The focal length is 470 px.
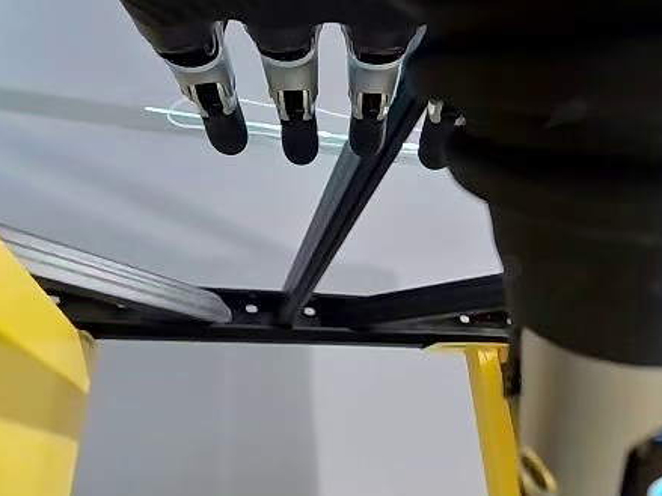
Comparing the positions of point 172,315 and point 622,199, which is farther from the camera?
point 172,315

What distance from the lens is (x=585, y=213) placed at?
2.41 inches

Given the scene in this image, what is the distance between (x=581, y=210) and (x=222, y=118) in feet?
0.470

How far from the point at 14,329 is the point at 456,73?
0.284m

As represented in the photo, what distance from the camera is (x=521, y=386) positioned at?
86 mm

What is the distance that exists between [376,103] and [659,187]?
0.149m

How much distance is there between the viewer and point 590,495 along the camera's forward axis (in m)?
0.082

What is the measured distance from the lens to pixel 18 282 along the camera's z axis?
0.267 meters

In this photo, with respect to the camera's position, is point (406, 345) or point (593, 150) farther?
point (406, 345)

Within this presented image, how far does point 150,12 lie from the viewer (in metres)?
0.091

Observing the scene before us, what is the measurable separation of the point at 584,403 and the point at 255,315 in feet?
1.555

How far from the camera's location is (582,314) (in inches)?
2.76

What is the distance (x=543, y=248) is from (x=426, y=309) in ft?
1.510

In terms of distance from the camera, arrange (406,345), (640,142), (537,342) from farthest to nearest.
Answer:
(406,345) → (537,342) → (640,142)

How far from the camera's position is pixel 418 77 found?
7.4 cm

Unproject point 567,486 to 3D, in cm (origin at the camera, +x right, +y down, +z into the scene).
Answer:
(4.2, 4.3, 8.4)

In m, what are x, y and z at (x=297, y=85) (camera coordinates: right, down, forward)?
(-0.013, -0.064, 0.190)

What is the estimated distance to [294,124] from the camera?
0.222 m

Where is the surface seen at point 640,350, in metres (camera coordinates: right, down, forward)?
(0.044, 0.015, 0.068)

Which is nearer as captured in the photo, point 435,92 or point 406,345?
point 435,92

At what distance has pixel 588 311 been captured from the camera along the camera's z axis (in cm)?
6.9

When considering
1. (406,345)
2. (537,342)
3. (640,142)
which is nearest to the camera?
(640,142)

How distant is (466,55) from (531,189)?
20mm
